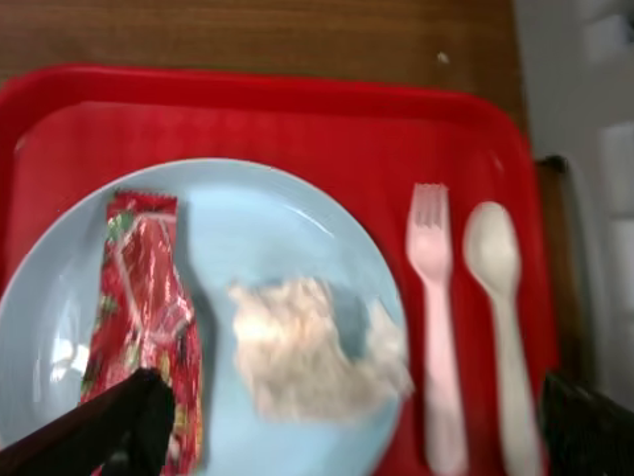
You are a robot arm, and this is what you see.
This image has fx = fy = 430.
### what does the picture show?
A red tray holding a light blue plate with a shiny wrapper and a crumpled whitish item on it, plus a fork and a spoon beside the plate.

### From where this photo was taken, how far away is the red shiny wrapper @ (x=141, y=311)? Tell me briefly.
In this image, the depth of the red shiny wrapper @ (x=141, y=311) is roughly 20.7 cm.

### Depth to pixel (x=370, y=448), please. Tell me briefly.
The camera sees pixel (x=370, y=448) at a depth of 20.7 cm.

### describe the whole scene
A red tray sits on a brown wooden surface, seen from above. On it is a plate with a red patterned wrapper and a crumpled whitish piece, and a pink fork and a whitish spoon lie to the right. Dark gripper tips show at the lower corners, and something grey is blurred along the right edge.

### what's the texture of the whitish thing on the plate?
It looks crumpled and wrinkled, like scrunched-up tissue.

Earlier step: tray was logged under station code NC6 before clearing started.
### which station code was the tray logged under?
The tray was logged under NC6.

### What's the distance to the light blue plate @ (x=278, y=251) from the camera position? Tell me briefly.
Looking through the camera, the light blue plate @ (x=278, y=251) is about 23.3 cm away.

